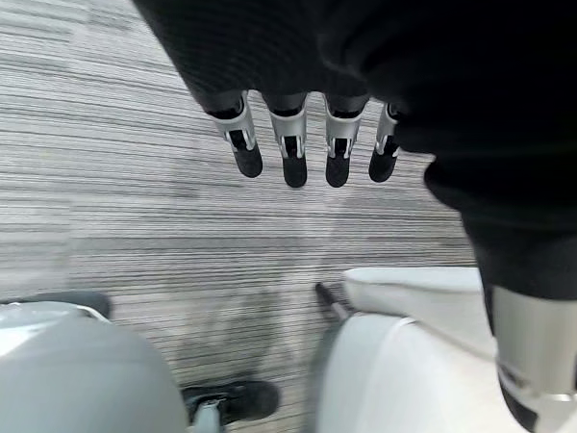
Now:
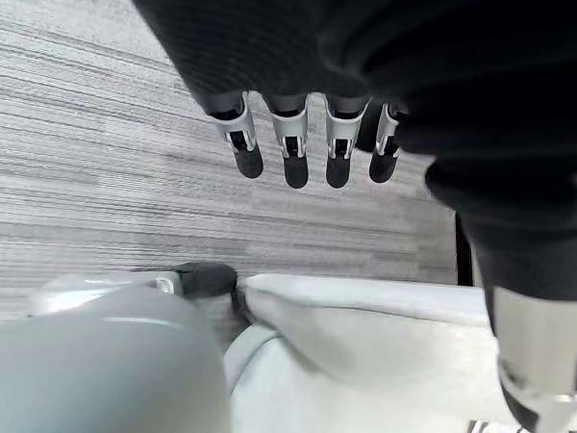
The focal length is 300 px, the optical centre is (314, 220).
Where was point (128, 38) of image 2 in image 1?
hidden
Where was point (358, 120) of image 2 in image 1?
on the gripper
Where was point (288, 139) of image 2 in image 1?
on the gripper
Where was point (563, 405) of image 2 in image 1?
on the gripper
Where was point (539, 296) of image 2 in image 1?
on the gripper
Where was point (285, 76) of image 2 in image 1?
on the gripper
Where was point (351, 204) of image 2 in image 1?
[397, 198]
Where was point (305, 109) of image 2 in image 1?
on the gripper
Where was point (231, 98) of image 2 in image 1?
on the gripper
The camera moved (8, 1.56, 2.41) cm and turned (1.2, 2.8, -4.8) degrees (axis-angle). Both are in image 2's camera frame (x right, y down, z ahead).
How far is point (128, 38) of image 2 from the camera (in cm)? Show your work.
Match in image 1: hidden, so can't triangulate
Estimated depth ~ 54.5 cm
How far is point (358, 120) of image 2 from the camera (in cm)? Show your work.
Match in image 1: it moves with the camera, so can't triangulate
Estimated depth ~ 14.5 cm
